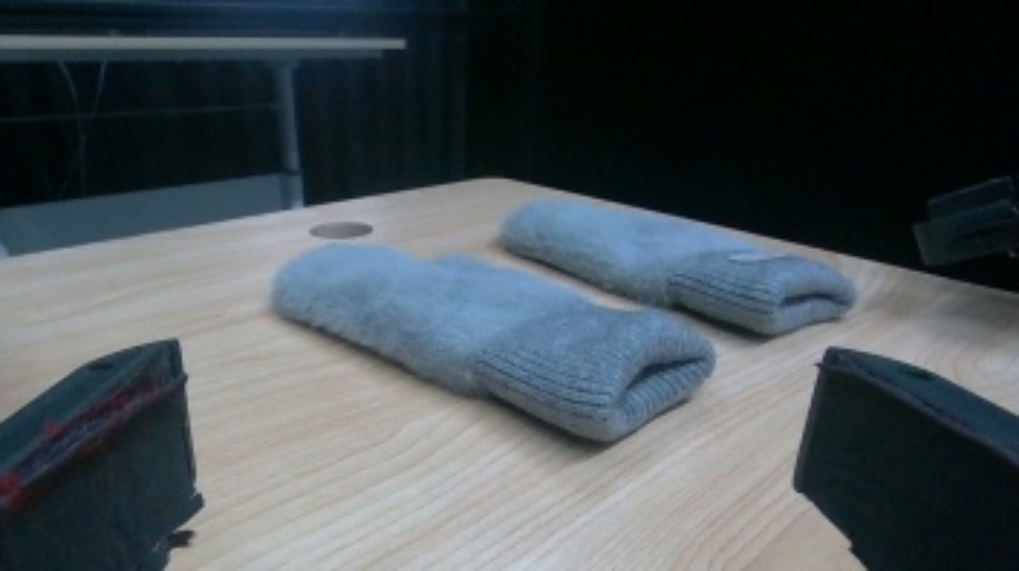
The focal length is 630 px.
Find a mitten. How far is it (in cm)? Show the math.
Pixel: (650, 255)
Edge pixels: (505, 219), (846, 308)
Size in pixels = √((846 − 505)² + (308 − 219)²) = 352 px
Physical size ≈ 21.2 cm
Distance = focal length × physical size / size in pixels = 630 × 21.2 / 352 = 37.9 cm
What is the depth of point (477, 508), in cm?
20.1
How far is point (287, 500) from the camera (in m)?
0.204
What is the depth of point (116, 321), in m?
0.335
